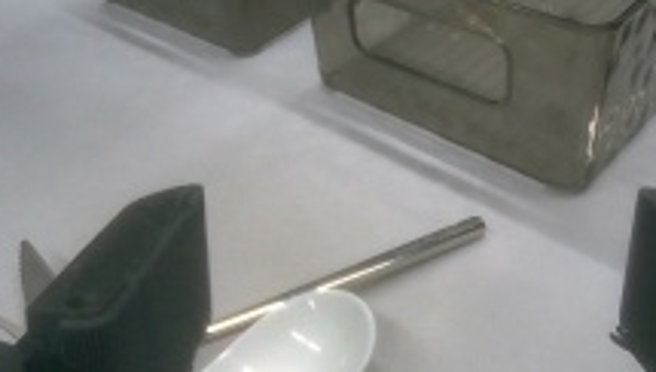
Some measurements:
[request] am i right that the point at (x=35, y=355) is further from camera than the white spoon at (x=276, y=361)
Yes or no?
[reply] No
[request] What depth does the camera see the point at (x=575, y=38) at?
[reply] 22.1 centimetres
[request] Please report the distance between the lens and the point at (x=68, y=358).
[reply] 6.6 centimetres
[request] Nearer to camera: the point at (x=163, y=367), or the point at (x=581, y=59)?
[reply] The point at (x=163, y=367)
